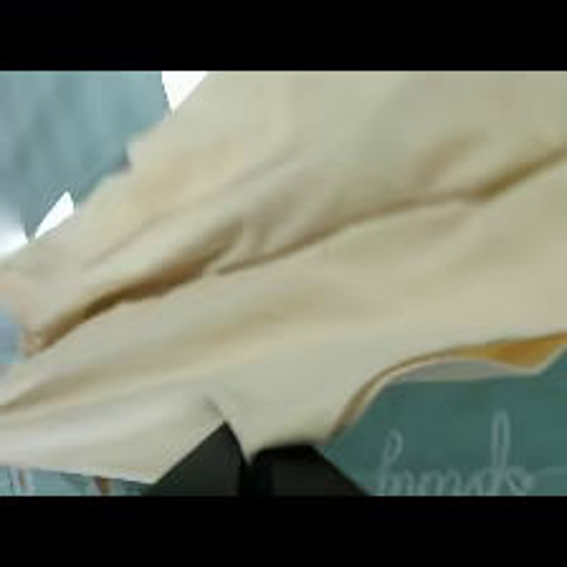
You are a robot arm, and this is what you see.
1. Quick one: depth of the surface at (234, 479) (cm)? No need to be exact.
14 cm
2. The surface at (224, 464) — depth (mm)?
148 mm
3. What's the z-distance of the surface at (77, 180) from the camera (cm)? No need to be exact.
56 cm
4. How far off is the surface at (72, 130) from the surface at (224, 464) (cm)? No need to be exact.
48 cm
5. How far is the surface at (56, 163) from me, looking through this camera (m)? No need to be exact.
0.59 m
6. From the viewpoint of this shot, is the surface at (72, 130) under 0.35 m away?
No
